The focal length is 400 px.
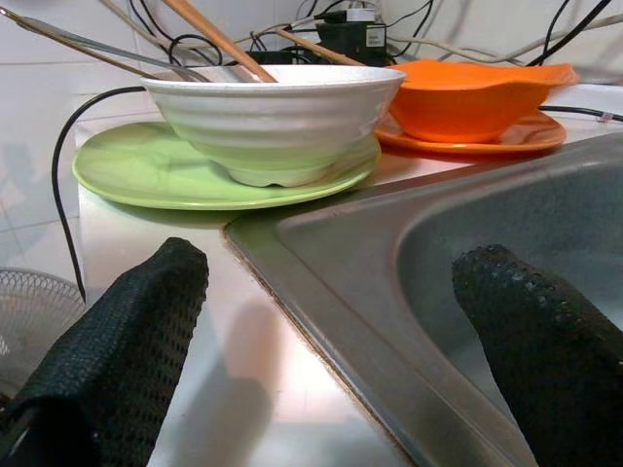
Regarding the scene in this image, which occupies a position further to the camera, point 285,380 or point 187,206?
point 187,206

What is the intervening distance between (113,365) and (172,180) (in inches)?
8.11

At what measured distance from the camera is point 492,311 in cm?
8.4

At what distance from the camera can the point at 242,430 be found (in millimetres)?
100

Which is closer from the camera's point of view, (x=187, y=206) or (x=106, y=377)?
(x=106, y=377)

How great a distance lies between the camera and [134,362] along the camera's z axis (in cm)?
6.3

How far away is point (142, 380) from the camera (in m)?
0.065

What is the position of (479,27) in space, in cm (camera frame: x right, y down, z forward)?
(25.1, -30.0, 57.9)

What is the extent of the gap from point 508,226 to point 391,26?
57.6 centimetres

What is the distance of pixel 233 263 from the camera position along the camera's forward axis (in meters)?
0.171

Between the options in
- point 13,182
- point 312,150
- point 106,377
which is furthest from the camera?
point 13,182

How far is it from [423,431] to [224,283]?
93 mm

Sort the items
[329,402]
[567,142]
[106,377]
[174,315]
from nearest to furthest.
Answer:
[106,377] → [174,315] → [329,402] → [567,142]

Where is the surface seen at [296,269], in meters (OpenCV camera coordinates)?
(-0.006, 0.017, 0.166)

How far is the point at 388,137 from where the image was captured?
1.117 feet

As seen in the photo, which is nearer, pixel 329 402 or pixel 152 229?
pixel 329 402

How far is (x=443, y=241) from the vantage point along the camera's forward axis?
25.1 centimetres

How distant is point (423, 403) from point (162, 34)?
801mm

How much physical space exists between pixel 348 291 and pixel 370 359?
0.039 meters

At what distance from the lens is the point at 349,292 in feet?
0.505

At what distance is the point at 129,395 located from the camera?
61 millimetres

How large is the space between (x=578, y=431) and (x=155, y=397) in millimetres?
72

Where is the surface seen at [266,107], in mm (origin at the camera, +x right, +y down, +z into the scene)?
(-21, -57, 183)
